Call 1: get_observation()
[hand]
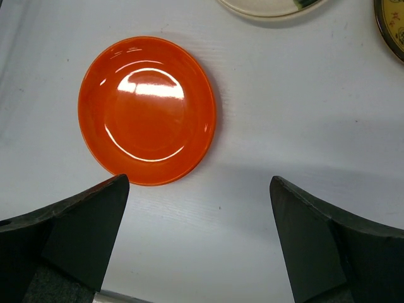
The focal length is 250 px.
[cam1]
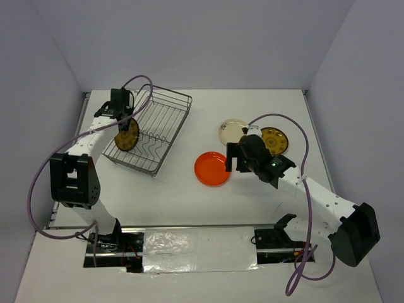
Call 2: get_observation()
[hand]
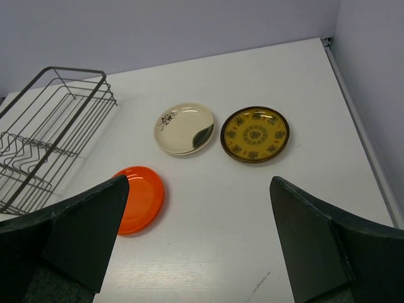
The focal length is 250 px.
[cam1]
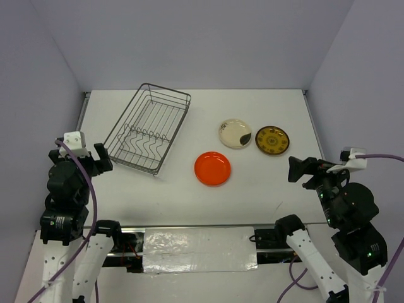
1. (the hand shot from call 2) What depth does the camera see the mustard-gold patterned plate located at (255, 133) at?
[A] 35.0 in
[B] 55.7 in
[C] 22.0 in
C
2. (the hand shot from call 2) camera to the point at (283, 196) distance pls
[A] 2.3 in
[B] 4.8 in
B
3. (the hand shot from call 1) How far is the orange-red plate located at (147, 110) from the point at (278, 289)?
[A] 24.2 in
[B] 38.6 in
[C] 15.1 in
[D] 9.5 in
D
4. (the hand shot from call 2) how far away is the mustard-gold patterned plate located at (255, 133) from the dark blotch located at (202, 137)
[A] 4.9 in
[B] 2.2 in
A
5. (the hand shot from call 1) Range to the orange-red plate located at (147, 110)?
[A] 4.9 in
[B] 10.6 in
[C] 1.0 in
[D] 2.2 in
B
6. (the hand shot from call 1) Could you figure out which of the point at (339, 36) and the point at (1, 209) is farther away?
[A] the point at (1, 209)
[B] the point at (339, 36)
A
